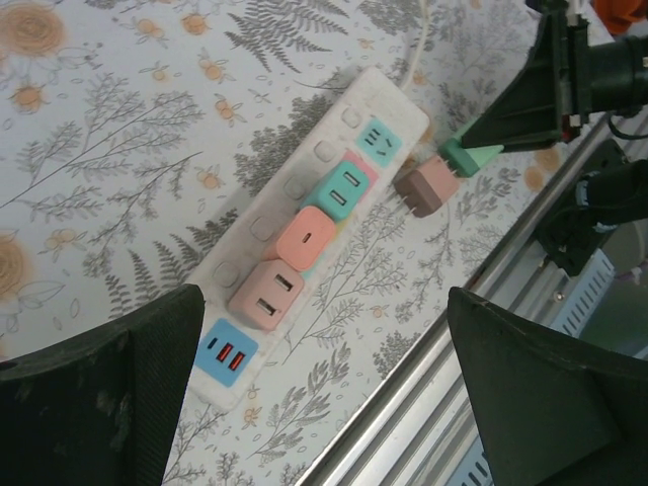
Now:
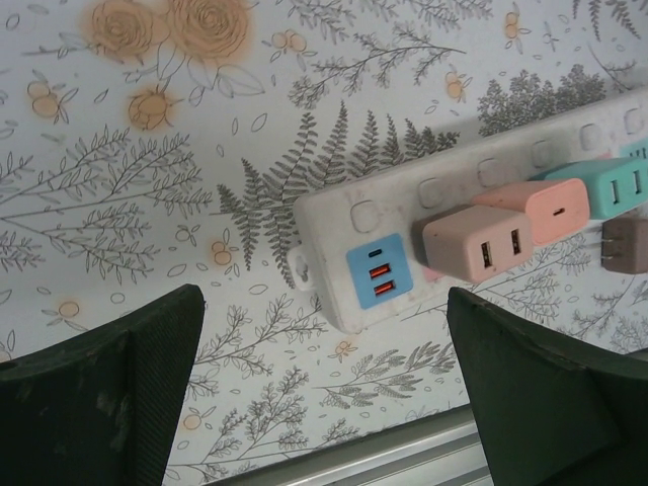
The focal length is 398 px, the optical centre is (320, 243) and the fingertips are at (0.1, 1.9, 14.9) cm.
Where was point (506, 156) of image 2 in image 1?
[267, 209]
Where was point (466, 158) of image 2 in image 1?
[236, 232]
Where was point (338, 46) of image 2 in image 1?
[100, 215]
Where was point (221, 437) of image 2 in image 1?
out of view
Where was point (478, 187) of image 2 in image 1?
[260, 245]
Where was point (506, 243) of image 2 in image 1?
[276, 288]
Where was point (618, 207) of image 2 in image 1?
[347, 205]
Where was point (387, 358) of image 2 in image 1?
[290, 398]
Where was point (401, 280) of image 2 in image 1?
[245, 347]
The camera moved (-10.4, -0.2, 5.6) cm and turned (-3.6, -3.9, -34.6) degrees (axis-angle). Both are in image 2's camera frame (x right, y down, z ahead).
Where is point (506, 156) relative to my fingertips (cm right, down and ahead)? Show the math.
In image 1: (267, 209)
Lens distortion: small
With the camera's turn undone = (267, 209) rotated by (3.6, 3.9, 34.6) degrees = (328, 169)
Parallax in x = 328 − 506 = -178 px
Pixels from centre = 328 − 320 = 8 px
Depth = (focal length × move right − pixels from centre × move ahead) / parallax = (398 × (-10.4) − 8 × 5.6) / (-178) = (-4139.2 − 44.8) / (-178) = -4184 / (-178) = 23.5 cm
Right of the camera = (x − centre x) × depth / focal length = (506 − 320) × 23.5 / 398 = 11.0 cm
Down from the camera = (y − centre y) × depth / focal length = (156 − 243) × 23.5 / 398 = -5.1 cm
From the fingertips = (right, down, depth) − fingertips = (11.0, -5.1, 23.5) − (0.1, 1.9, 14.9) = (10.9, -7.0, 8.6) cm
If I closed now, would that point be between the fingertips? no
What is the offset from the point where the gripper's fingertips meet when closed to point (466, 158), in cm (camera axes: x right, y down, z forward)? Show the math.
In image 1: (236, 232)
Lens distortion: small
With the camera's turn undone = (236, 232) rotated by (3.6, 3.9, 34.6) degrees = (290, 171)
Parallax in x = 290 − 466 = -176 px
Pixels from centre = 290 − 320 = -30 px
Depth = (focal length × move right − pixels from centre × move ahead) / parallax = (398 × (-10.4) − (-30) × 5.6) / (-176) = (-4139.2 − (-168)) / (-176) = -3971.2 / (-176) = 22.6 cm
Right of the camera = (x − centre x) × depth / focal length = (466 − 320) × 22.6 / 398 = 8.3 cm
Down from the camera = (y − centre y) × depth / focal length = (158 − 243) × 22.6 / 398 = -4.8 cm
From the fingertips = (right, down, depth) − fingertips = (8.3, -4.8, 22.6) − (0.1, 1.9, 14.9) = (8.2, -6.7, 7.7) cm
If I closed now, would that point be between the fingertips? no
